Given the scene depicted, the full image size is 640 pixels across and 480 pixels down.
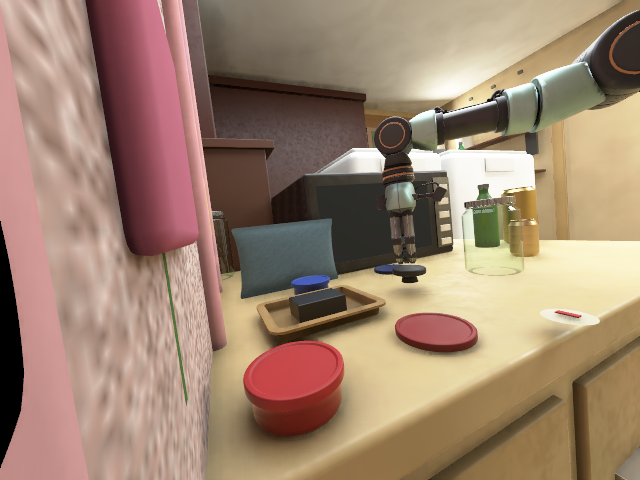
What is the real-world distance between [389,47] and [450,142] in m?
1.858

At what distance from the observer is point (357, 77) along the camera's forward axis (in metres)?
2.618

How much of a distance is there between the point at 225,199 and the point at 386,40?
2140 millimetres

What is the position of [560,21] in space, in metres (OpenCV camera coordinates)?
(2.119, -1.926, 2.132)

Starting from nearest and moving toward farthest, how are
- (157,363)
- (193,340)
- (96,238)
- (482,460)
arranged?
(96,238)
(157,363)
(193,340)
(482,460)

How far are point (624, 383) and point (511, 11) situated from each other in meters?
2.799

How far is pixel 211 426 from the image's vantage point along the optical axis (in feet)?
0.696

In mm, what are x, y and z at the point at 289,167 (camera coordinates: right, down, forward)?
(-330, -784, 2616)

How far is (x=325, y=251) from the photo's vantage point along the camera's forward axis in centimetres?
69.3

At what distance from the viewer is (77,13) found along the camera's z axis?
7.1 centimetres

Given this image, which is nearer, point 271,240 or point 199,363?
point 199,363

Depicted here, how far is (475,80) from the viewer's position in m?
2.961

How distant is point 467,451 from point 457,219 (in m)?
1.759

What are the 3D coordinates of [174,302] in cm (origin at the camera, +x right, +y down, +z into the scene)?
(-8.8, 3.8, 14.6)

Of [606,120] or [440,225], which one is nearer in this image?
[440,225]

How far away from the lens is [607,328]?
33.0 cm

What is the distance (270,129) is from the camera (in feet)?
8.308

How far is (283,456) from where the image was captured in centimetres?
17.6

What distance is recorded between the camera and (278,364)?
238 mm

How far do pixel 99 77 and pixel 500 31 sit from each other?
3.245 metres

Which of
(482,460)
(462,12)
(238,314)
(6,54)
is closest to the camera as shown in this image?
(6,54)

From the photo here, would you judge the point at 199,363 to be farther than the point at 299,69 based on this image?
No

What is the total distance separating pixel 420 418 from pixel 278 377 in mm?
125
